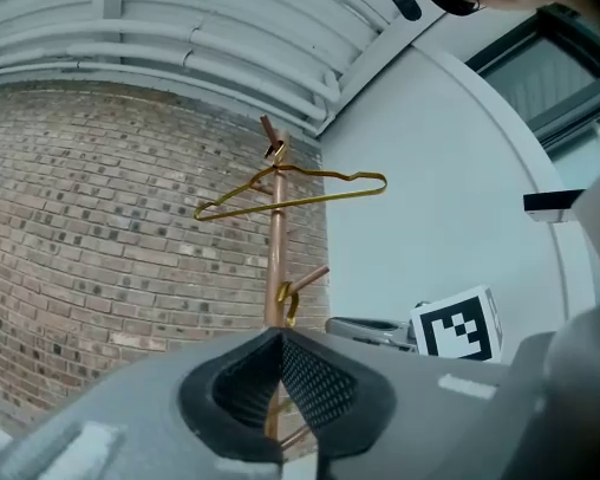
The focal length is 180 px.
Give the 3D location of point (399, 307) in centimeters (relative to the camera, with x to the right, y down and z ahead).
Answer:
(41.0, 27.2, 66.1)

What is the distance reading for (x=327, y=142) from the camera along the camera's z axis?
1.320 metres

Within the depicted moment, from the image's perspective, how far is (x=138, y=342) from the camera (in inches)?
17.23

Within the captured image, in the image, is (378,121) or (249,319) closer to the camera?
(249,319)

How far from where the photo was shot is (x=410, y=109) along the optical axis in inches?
29.20

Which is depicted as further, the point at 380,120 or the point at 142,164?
the point at 380,120

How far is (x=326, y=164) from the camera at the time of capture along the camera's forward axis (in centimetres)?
127.9

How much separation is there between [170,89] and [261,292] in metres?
1.393

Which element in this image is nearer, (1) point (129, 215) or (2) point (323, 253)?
(1) point (129, 215)

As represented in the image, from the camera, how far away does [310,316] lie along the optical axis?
89.2 centimetres

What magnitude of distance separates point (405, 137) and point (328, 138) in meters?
0.695

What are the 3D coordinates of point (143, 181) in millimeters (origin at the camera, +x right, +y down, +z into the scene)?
(-689, -268, 590)

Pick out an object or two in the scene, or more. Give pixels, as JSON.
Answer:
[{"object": "hook", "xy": [286, 302]}]

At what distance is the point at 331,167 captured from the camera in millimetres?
1227

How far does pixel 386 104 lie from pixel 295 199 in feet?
2.655

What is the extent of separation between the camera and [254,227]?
856 mm

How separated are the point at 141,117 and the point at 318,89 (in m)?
1.031

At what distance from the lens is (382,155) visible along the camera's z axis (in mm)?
879
